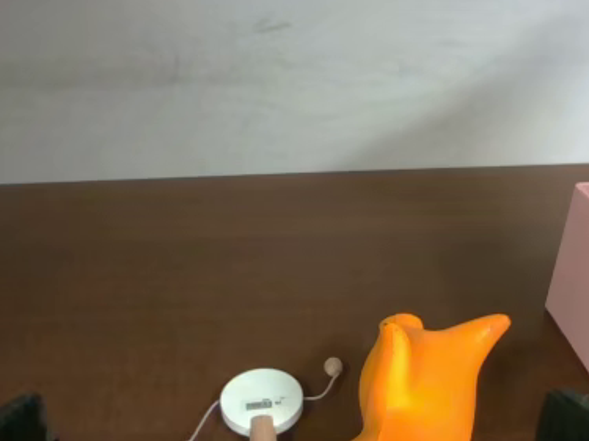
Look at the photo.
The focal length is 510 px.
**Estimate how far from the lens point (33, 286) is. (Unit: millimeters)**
around 442 millimeters

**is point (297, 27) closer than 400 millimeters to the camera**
no

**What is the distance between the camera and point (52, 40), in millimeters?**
around 569 millimeters

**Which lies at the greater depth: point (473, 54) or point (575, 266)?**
point (473, 54)

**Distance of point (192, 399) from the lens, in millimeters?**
around 320 millimeters

